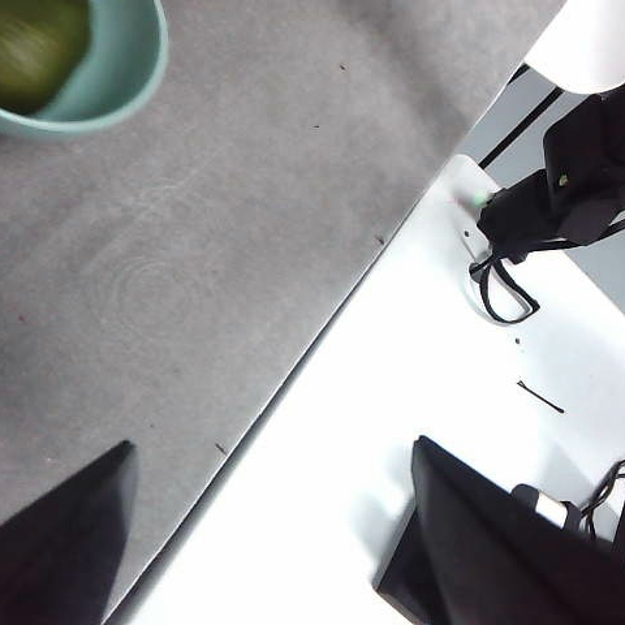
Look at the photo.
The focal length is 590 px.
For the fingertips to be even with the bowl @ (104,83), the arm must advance 27.8 cm.
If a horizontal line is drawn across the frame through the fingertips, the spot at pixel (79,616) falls below it.
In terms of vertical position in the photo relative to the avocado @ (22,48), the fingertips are further down.
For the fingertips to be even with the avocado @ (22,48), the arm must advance 24.2 cm.
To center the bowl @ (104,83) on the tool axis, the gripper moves 10.5 cm left and 7.5 cm up.
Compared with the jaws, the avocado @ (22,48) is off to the left.
